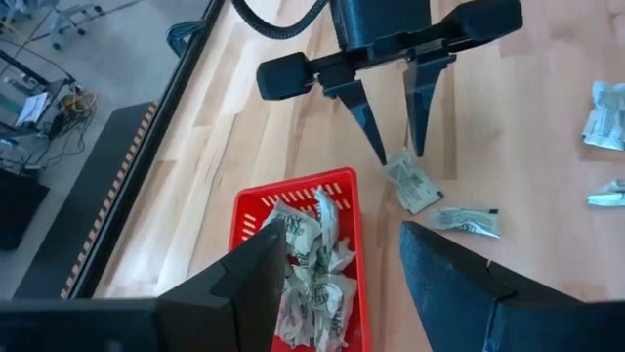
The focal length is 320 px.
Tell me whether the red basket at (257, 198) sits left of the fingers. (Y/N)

Y

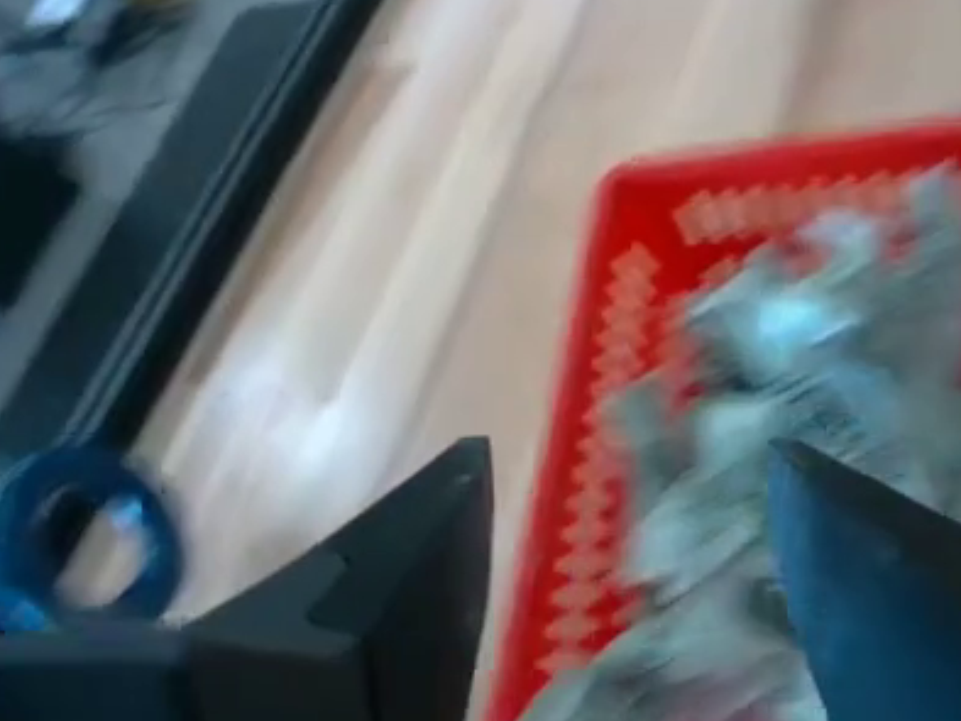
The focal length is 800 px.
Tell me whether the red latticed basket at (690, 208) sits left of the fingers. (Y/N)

N

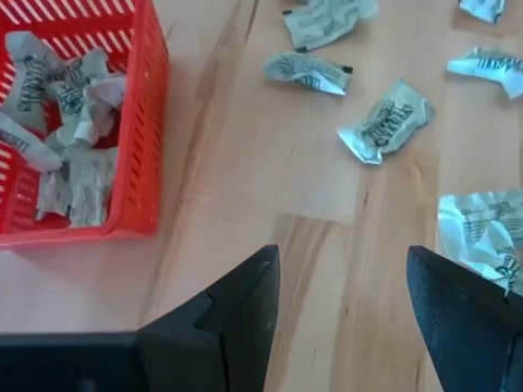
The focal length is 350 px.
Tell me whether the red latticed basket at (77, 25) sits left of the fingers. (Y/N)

Y

